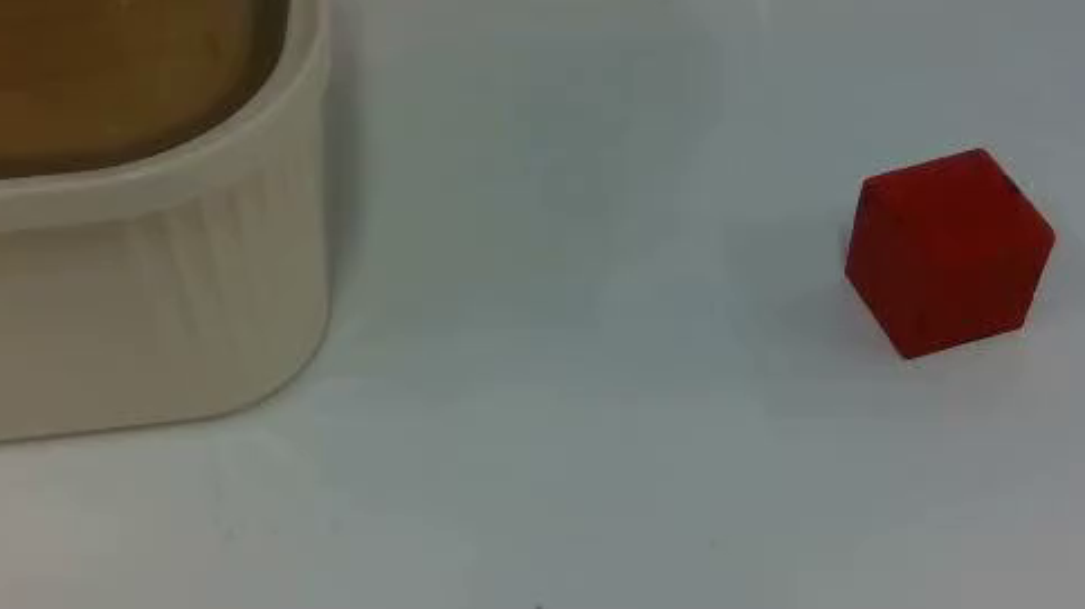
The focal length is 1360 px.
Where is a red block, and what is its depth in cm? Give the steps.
Pixel: (949, 250)
Edge pixels: (848, 280), (1047, 224)
Size in the image = √((1047 − 848)² + (280 − 224)²) = 207 px
Real size ≈ 7.6 cm
Distance from the camera = focal length × real size / size in the image = 1360 × 7.6 / 207 = 49.9 cm
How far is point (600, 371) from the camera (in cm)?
51.4
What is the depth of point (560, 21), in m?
0.665
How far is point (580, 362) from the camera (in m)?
0.518
